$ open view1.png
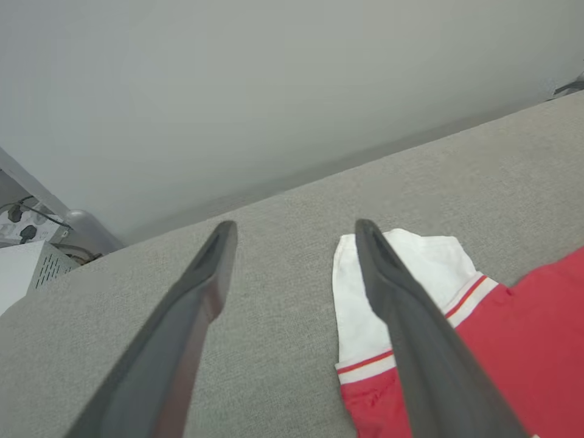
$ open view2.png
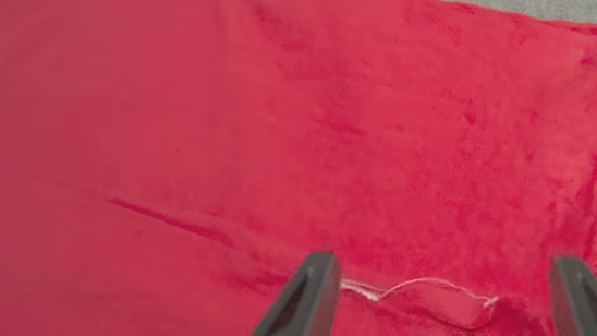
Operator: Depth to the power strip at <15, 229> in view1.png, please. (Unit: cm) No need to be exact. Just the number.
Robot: 84
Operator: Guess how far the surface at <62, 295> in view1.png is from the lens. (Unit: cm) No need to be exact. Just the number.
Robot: 33
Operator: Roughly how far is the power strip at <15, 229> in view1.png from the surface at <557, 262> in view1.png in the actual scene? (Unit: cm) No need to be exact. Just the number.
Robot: 121
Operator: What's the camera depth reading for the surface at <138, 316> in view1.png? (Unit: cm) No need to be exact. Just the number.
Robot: 30
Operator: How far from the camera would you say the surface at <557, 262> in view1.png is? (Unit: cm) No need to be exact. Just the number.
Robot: 29
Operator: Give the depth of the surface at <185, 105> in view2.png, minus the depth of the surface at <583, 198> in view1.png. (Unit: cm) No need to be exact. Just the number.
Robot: -8
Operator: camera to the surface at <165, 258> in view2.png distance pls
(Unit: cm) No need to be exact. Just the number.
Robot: 21
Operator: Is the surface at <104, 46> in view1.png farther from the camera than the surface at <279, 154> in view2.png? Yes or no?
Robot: Yes
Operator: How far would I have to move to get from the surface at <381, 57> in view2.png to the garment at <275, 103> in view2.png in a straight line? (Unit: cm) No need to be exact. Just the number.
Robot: 5
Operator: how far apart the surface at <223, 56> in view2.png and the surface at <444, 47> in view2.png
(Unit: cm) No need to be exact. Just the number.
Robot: 10
